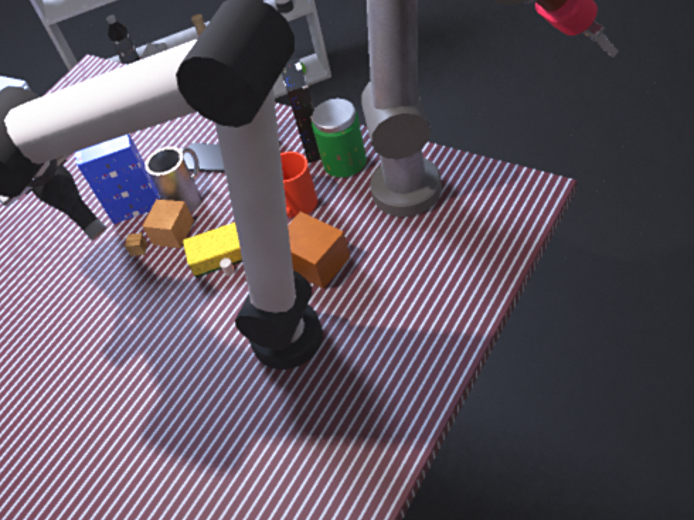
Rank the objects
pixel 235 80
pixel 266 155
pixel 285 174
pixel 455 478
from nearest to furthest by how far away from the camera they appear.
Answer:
pixel 235 80
pixel 266 155
pixel 285 174
pixel 455 478

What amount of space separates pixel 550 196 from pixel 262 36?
2.435 feet

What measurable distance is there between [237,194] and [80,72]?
112.5 cm

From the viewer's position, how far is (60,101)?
2.726 ft

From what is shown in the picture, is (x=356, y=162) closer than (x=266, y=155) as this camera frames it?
No

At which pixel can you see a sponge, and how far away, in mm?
[213,250], 1355 mm

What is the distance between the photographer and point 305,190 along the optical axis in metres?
1.382

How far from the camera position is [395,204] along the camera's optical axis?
4.448 feet

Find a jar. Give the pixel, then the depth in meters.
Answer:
(339, 138), 1.381 meters

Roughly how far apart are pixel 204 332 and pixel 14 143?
525 mm

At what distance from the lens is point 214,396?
3.980ft

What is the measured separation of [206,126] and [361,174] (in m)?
0.391

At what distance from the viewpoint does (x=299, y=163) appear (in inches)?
55.41

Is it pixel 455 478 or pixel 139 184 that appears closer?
pixel 139 184

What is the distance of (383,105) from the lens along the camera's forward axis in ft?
3.989

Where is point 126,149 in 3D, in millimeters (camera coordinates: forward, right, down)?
(1377, -400, -201)

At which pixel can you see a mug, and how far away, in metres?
(176, 179), 1.408 metres

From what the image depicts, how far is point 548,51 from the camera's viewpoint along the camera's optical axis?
278.8 cm

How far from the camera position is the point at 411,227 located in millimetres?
1361

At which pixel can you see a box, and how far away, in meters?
[118, 177], 1.417 meters

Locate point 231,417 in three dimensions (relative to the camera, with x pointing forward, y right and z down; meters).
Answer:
(1.184, -0.179, 0.244)
